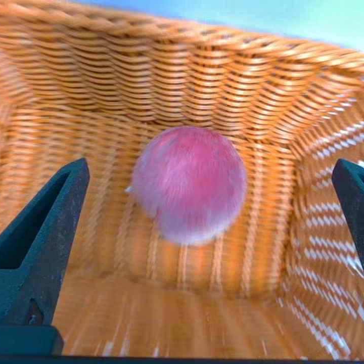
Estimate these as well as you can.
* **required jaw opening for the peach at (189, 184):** 67 millimeters
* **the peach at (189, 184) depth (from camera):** 189 millimeters
